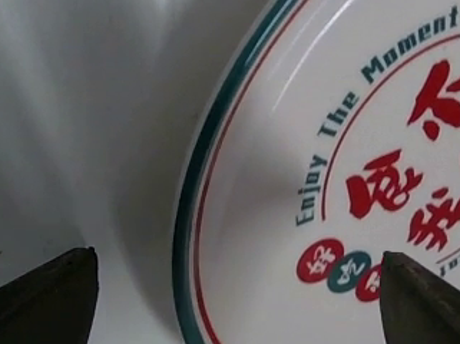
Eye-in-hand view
Question: You're trying to reach the printed plate @ (452, 125). Move left or right?
Answer: right

Question: If we only count the gripper's forward direction, how far is the printed plate @ (452, 125) from the fingertips?
Answer: 5.8 centimeters

